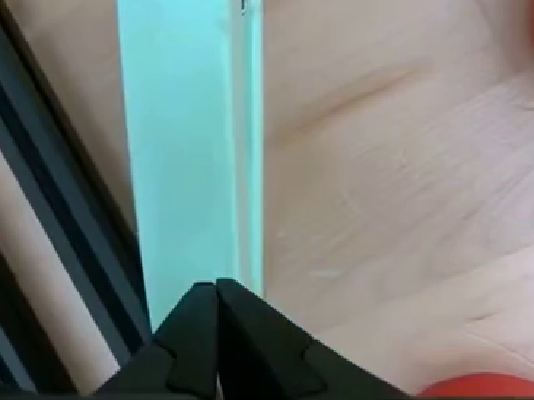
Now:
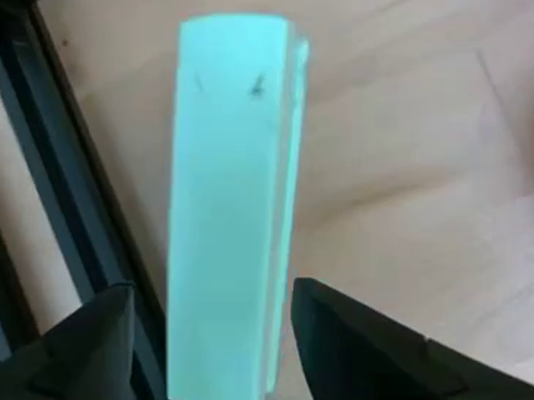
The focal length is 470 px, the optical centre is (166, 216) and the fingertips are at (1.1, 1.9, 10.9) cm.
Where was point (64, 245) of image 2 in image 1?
[33, 197]
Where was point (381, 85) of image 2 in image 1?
out of view
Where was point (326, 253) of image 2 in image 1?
[304, 168]
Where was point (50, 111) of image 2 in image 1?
out of view
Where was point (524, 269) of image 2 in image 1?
[505, 160]
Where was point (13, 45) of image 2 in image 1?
out of view
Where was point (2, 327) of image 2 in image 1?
out of view
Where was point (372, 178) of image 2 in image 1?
[346, 83]
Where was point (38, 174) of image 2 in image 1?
out of view
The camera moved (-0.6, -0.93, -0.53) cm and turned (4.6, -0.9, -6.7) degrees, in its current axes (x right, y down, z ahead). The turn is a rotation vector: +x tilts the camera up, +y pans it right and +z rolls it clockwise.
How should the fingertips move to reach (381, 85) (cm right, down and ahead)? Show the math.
Match in image 1: out of view, so can't triangulate
Estimated depth ~ 14.1 cm
Right of the camera = (x - centre x) * depth / focal length = (381 - 166) * 14.1 / 470 = 6.5 cm
Down from the camera = (y - centre y) * depth / focal length = (85 - 216) * 14.1 / 470 = -3.9 cm
Offset = (right, down, depth) - fingertips = (6.5, -3.9, 14.1) - (1.1, 1.9, 10.9) = (5.4, -5.8, 3.2) cm
Between the fingers? no
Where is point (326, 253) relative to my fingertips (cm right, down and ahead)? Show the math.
Match in image 1: (304, 168)
Lens distortion: small
With the camera's turn undone = (304, 168) rotated by (-4.6, 0.9, 6.7) degrees = (314, 223)
Shift in y = 223 - 253 = -30 px
Pixels from centre = 223 - 216 = 7 px
Depth = (focal length * move down - pixels from centre * move ahead) / shift = (470 * (-0.93) - 7 * (-0.53)) / (-30) = (-437.1 - (-3.71)) / (-30) = -433.39 / (-30) = 14.4 cm
Right of the camera = (x - centre x) * depth / focal length = (326 - 166) * 14.4 / 470 = 4.9 cm
Down from the camera = (y - centre y) * depth / focal length = (253 - 216) * 14.4 / 470 = 1.1 cm
Offset = (right, down, depth) - fingertips = (4.9, 1.1, 14.4) - (1.1, 1.9, 10.9) = (3.8, -0.8, 3.5) cm
Between the fingers? no
